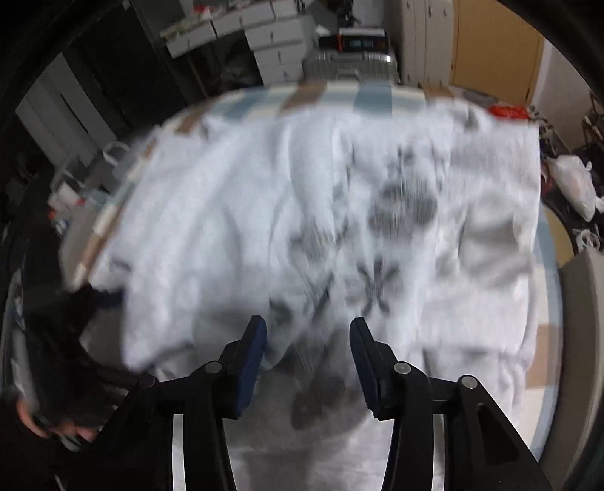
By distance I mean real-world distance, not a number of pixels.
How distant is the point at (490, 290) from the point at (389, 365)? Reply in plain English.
My estimate is 10.5 cm.
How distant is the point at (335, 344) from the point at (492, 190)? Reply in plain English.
My estimate is 18.2 cm.
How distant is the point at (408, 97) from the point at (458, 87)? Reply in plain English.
My estimate is 163.6 cm.
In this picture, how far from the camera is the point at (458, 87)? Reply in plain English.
Its depth is about 111.9 cm.
